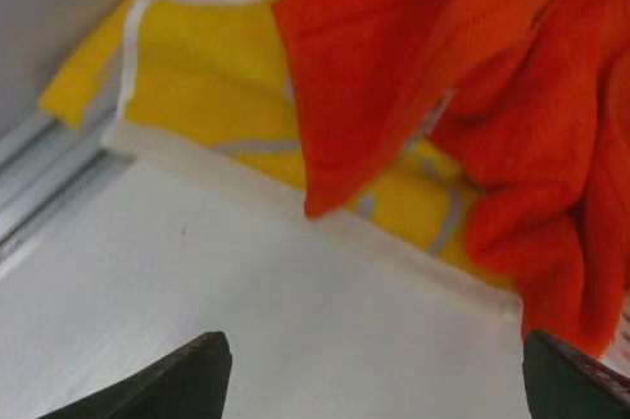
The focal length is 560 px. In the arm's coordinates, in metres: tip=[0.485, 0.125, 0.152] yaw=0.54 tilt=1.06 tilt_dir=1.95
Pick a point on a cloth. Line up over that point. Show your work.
Cloth: pixel (544, 80)
Spot straight below the gripper: (306, 352)
Offset right in the image ≈ 0.102 m
Offset up in the image ≈ 0.125 m
Image right, in the arm's axes = (cos(yaw), sin(yaw)) = (cos(0.54), sin(0.54)) = (0.858, 0.514)
Image up, in the arm's axes = (-sin(yaw), cos(yaw)) = (-0.514, 0.858)
Move = offset right · image right + offset up · image up = 0.102 · (0.858, 0.514) + 0.125 · (-0.514, 0.858) = (0.023, 0.160) m
New position = tip + move = (0.485, 0.125) + (0.023, 0.160) = (0.508, 0.285) m
Distance to move = √(0.023² + 0.160²) = 0.162 m
Already lined up (within 0.02 m)? 0.162 ≥ 0.02, so no
